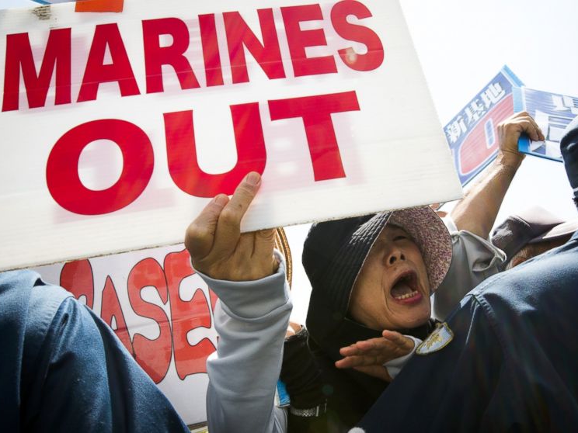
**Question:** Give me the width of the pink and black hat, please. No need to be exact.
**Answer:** approx. 32 cm

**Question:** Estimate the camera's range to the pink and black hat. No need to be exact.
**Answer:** approx. 90 cm

